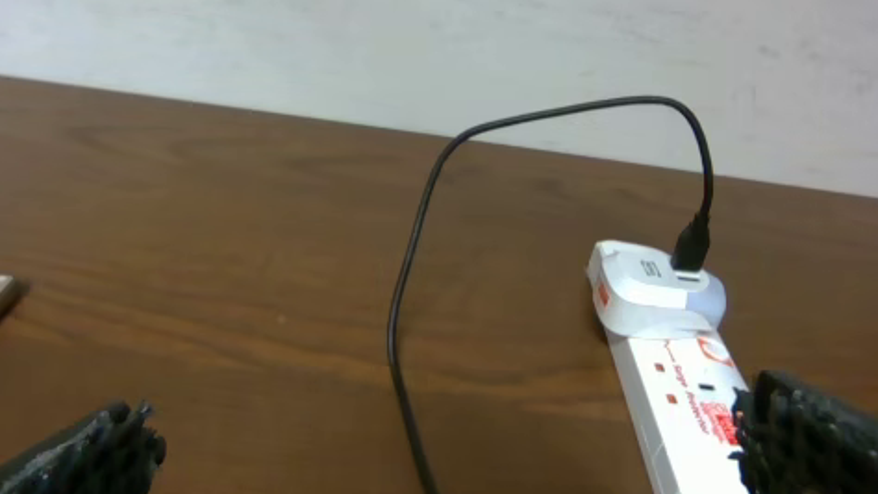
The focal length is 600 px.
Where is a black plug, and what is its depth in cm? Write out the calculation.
Location: (691, 250)
Opposite edges: (683, 271), (703, 213)
Apparent size = sqrt((703 - 683)**2 + (271 - 213)**2) = 61 px
Physical size ~ 3.6 cm
Depth = focal length * physical size / apparent size = 600 * 3.6 / 61 = 35.4 cm
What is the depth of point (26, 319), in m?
0.333
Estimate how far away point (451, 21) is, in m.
0.563
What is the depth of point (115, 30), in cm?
58.7
